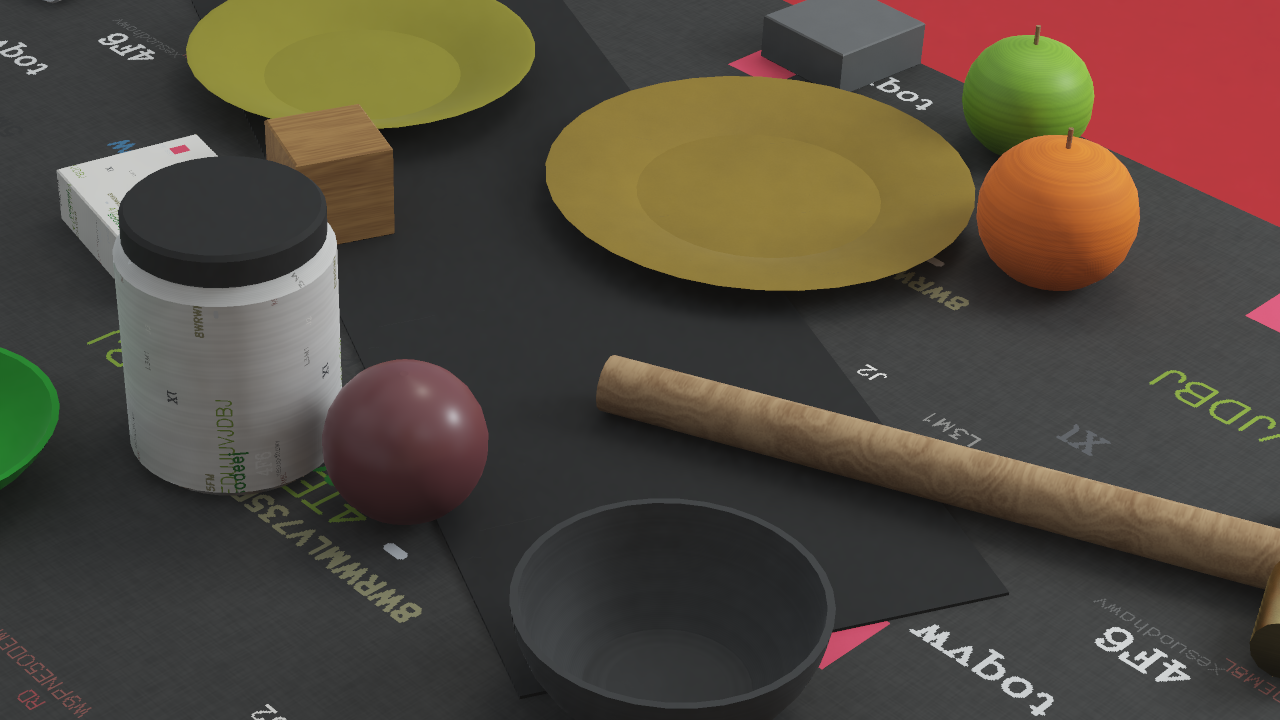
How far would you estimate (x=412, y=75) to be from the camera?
1290 millimetres

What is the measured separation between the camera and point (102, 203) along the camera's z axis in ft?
3.68

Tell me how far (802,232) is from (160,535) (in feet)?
1.20

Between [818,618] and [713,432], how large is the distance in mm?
156

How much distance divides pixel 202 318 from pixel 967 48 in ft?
7.39

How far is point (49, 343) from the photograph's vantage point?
107.4 centimetres

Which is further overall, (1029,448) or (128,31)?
(128,31)

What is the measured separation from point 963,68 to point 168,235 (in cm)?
219.5

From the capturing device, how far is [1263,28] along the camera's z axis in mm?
3155

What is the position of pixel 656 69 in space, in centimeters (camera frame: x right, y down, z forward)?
(0.9, -16.0, 132.0)

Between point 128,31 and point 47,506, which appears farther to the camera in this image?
point 128,31

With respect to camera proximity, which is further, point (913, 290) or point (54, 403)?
point (913, 290)

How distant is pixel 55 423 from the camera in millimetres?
978

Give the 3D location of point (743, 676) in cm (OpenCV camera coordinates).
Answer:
(3.9, 11.9, 89.8)

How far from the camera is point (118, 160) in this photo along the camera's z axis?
3.791 feet

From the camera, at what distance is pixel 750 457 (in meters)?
1.02

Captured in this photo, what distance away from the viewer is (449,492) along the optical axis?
945 mm
